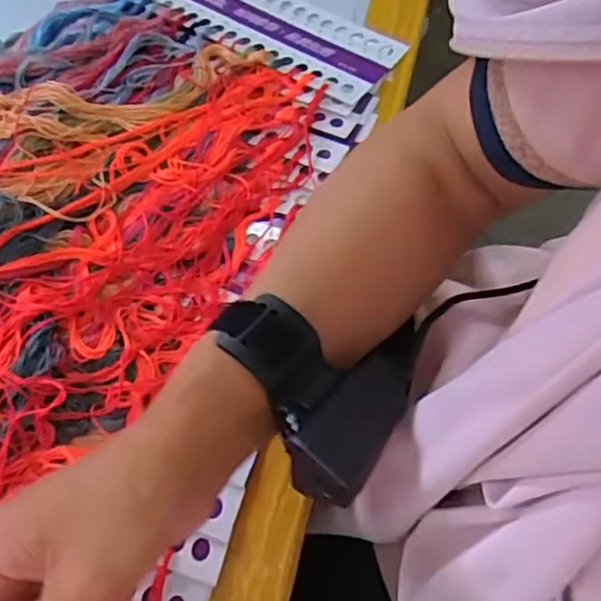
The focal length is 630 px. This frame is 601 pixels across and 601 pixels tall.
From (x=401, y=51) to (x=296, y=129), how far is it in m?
0.115

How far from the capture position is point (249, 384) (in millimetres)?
276

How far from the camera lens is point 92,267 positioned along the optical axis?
0.388 metres

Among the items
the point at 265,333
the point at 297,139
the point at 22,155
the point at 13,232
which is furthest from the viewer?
the point at 297,139

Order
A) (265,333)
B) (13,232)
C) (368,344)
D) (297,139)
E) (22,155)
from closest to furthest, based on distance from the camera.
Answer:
(265,333) → (368,344) → (13,232) → (22,155) → (297,139)

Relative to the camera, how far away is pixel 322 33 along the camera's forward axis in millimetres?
515

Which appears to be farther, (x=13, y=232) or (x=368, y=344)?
(x=13, y=232)

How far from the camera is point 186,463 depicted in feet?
0.833

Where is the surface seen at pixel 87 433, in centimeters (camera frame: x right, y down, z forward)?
(-12.2, 7.6, 34.6)

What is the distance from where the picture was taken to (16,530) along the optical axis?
0.227 meters

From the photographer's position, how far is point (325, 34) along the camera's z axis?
51.5cm

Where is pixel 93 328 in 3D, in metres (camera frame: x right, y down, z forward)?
(-0.125, 0.017, 0.366)

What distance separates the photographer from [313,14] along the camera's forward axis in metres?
0.526

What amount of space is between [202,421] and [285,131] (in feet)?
0.874

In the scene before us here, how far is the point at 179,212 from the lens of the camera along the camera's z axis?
41.5 centimetres

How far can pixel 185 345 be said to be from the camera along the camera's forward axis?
371mm

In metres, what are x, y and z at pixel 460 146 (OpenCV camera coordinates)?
(0.072, -0.073, 0.318)

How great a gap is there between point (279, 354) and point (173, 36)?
0.340 meters

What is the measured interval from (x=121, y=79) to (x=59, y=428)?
0.885 feet

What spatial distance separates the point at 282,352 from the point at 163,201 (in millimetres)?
187

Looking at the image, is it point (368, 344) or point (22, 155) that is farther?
point (22, 155)

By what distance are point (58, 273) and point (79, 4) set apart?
273 mm
